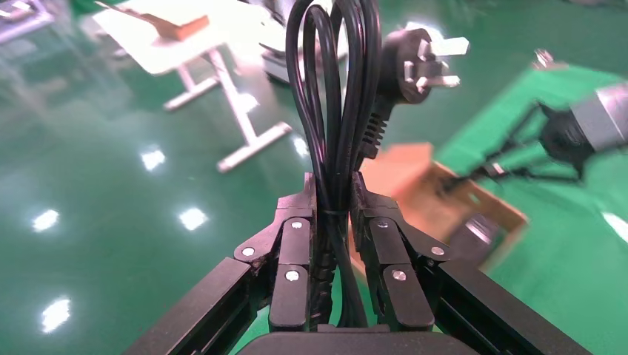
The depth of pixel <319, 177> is 14.9 centimetres.
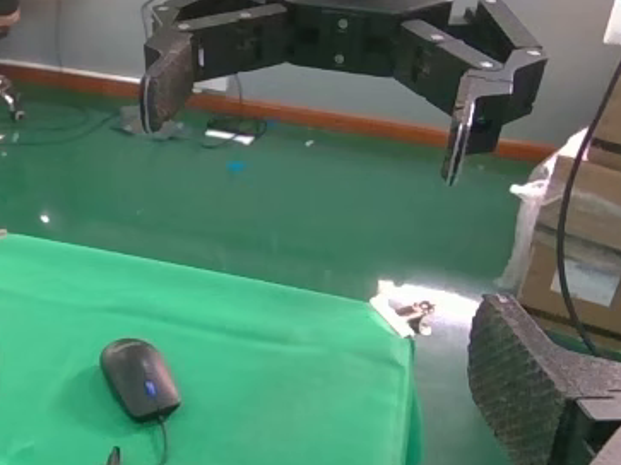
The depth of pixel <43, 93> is 331.0 centimetres.
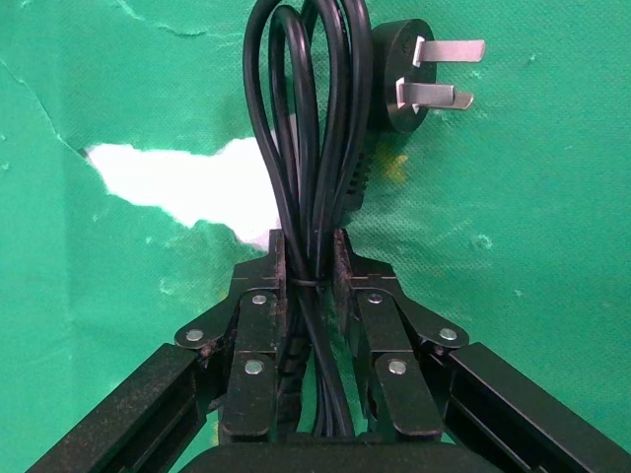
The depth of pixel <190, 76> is 17.7 centimetres.
